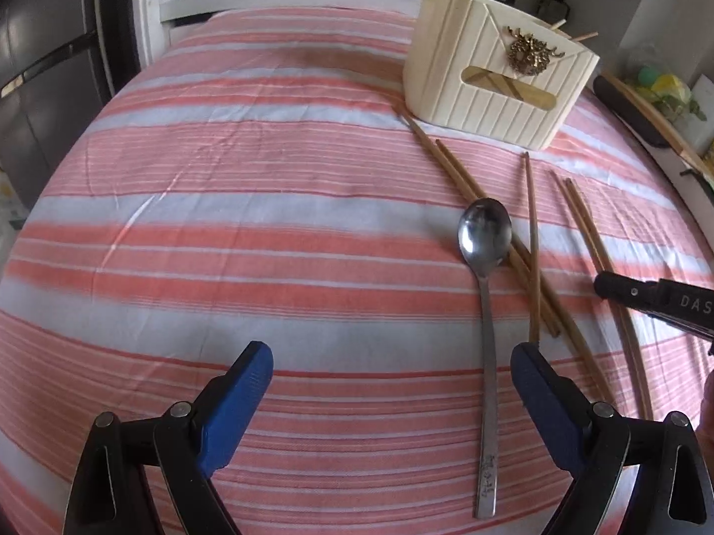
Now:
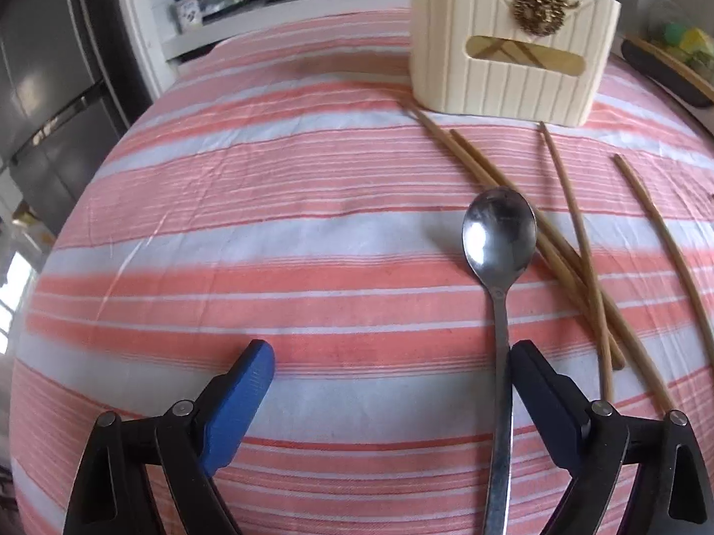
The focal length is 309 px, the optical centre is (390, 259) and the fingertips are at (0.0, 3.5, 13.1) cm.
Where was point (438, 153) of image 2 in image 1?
[425, 157]
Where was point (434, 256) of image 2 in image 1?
[424, 238]
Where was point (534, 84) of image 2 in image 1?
[510, 112]
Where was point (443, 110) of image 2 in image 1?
[430, 121]
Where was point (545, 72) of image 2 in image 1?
[521, 104]
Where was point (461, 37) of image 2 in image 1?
[460, 65]
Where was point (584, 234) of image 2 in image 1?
[536, 237]
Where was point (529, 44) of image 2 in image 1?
[514, 80]
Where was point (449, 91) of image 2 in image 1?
[438, 107]
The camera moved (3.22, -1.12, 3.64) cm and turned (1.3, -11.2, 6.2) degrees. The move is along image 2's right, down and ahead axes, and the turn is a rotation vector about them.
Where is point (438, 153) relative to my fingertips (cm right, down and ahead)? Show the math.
Match in image 1: (425, 157)
Lens distortion: small
Without the rotation = (425, 157) rotated by (-1.3, 11.2, -6.2) degrees = (476, 154)
Disparity in x = 476 - 438 = 38 px
Pixels from centre = 476 - 390 = 86 px
Depth = (focal length · move right - pixels from centre · move ahead) / disparity = (309 · 3.22 - 86 · 3.64) / 38 = (994.98 - 313.04) / 38 = 681.94 / 38 = 17.9 cm
Right of the camera ≈ 3.0 cm
Down from the camera ≈ -6.5 cm
Offset = (right, down, depth) - fingertips = (3.0, -6.5, 17.9) - (0.0, 3.5, 13.1) = (3.0, -10.0, 4.8) cm
Would the fingertips close on that exact spot? no
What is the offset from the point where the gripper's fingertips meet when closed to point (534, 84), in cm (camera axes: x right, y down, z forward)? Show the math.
Match in image 1: (510, 112)
Lens distortion: too large to triangulate
Depth by eye ≈ 18.7 cm
Right of the camera ≈ 10.9 cm
Down from the camera ≈ -13.3 cm
Offset = (right, down, depth) - fingertips = (10.9, -13.3, 18.7) - (0.0, 3.5, 13.1) = (10.9, -16.8, 5.6) cm
Would the fingertips close on that exact spot? no
